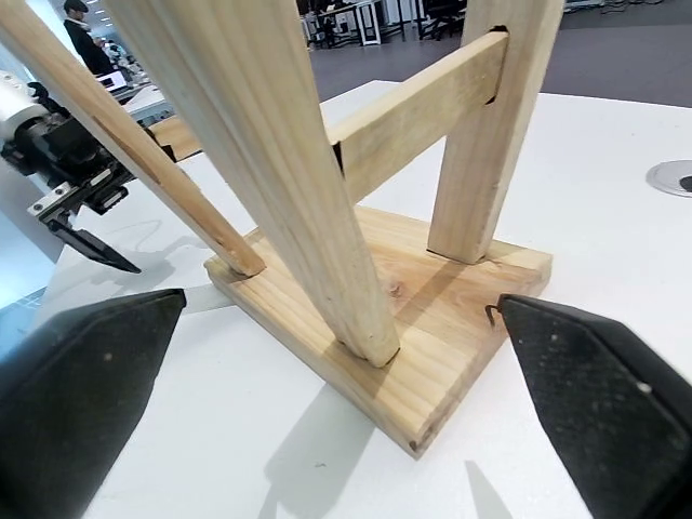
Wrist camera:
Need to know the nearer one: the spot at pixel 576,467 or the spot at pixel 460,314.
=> That would be the spot at pixel 576,467.
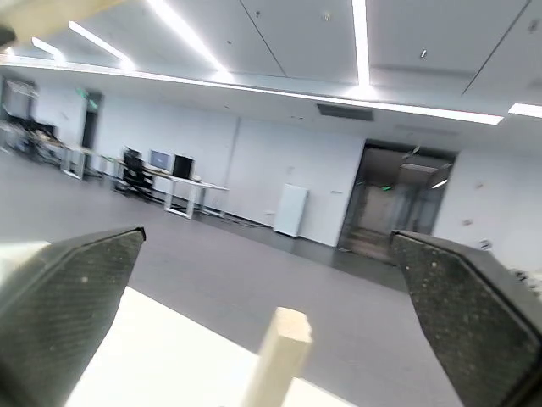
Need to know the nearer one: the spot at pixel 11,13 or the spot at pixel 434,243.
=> That would be the spot at pixel 434,243.
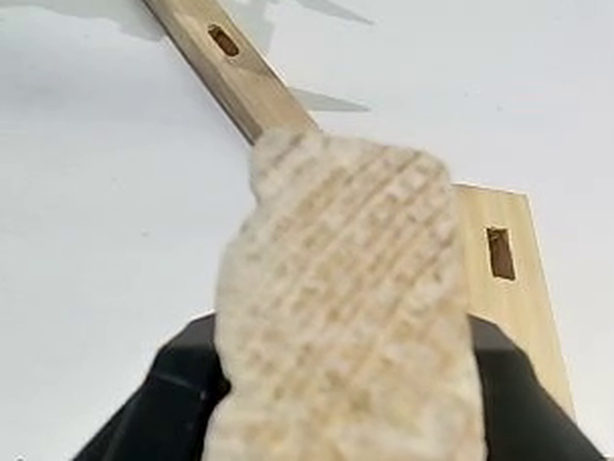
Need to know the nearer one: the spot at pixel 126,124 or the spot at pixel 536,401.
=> That would be the spot at pixel 536,401.
